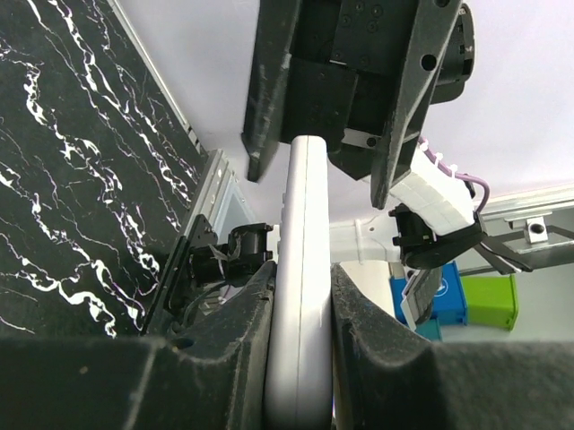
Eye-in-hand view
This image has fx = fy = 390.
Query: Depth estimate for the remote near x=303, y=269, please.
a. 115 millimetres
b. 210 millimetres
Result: a
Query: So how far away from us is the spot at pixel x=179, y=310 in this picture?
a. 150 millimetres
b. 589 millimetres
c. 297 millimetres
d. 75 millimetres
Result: b
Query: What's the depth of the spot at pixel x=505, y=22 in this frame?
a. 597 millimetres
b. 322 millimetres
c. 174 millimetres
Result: a
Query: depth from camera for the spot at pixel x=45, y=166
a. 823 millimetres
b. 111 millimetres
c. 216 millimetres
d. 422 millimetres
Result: d
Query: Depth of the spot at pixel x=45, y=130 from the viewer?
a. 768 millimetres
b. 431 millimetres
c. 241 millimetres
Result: b
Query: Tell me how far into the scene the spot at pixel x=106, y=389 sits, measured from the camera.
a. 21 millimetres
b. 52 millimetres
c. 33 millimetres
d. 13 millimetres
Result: c
